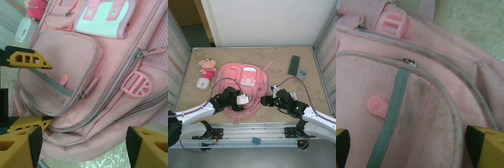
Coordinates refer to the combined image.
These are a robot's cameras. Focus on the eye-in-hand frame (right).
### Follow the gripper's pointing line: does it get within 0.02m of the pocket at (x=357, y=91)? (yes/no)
no

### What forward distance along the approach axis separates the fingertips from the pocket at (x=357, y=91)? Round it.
0.02m or so.

